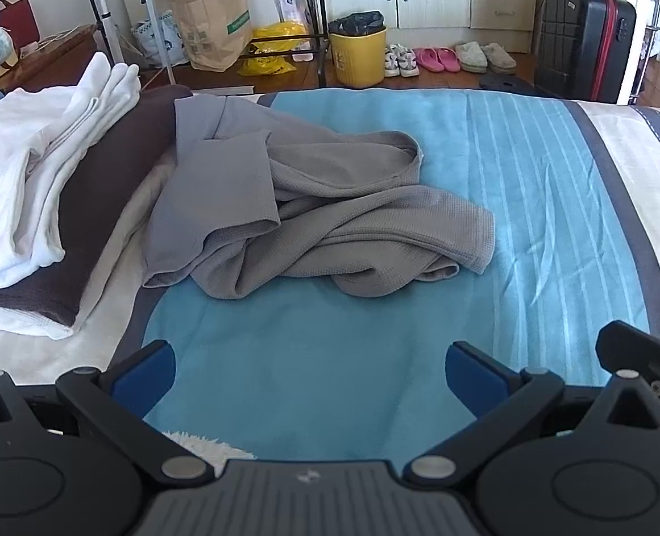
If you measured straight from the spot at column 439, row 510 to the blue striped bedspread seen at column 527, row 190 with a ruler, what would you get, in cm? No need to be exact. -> ~56 cm
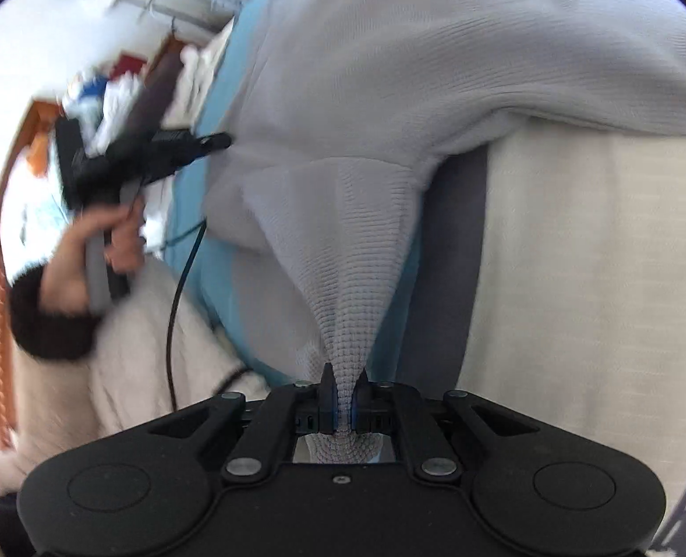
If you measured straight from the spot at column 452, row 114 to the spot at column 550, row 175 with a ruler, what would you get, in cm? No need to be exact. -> ~5 cm
